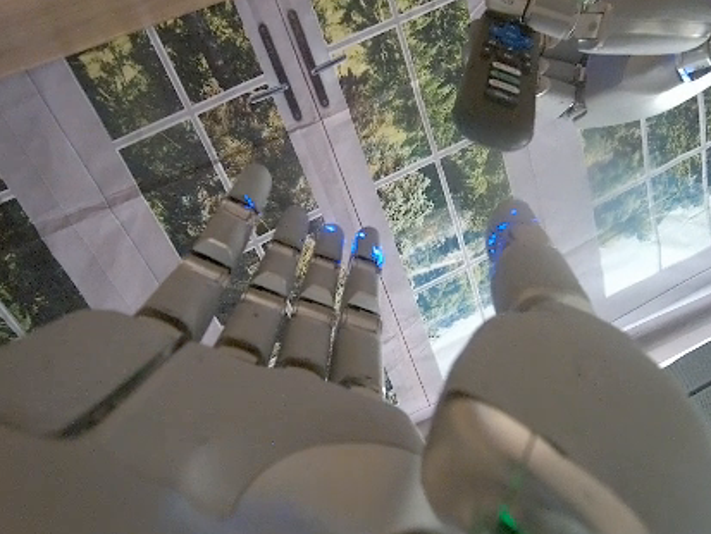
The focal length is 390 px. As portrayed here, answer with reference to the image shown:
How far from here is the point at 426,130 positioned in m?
0.64

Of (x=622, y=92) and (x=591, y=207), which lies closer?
(x=622, y=92)

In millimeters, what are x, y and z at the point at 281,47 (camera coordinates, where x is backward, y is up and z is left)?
(-563, 290, 105)

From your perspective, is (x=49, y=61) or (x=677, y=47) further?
(x=49, y=61)

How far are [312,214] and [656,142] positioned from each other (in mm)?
661

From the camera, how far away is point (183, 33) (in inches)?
21.09

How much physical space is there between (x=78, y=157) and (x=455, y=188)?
573mm

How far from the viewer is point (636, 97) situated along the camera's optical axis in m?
0.26

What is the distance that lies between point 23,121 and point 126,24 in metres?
0.19

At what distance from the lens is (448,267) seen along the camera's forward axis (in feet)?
2.32

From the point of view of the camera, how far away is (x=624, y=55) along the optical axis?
0.848 ft

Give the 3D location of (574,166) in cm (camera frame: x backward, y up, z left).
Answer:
(-70.0, 17.0, -40.2)

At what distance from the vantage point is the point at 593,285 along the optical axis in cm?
77.5

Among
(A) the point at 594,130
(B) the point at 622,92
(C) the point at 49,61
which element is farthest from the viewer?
(A) the point at 594,130

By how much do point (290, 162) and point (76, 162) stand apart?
0.29 meters

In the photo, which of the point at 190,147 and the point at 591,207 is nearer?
the point at 190,147

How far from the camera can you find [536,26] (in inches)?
9.34

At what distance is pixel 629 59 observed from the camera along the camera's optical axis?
0.26m

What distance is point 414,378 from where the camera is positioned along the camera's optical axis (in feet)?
2.48

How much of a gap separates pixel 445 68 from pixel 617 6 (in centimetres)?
42.9

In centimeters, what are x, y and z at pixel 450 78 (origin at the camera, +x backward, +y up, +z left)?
(-62.2, 27.9, -15.3)

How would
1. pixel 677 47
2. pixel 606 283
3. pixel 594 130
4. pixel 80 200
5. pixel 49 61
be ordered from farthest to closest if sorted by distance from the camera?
pixel 606 283 → pixel 594 130 → pixel 80 200 → pixel 49 61 → pixel 677 47
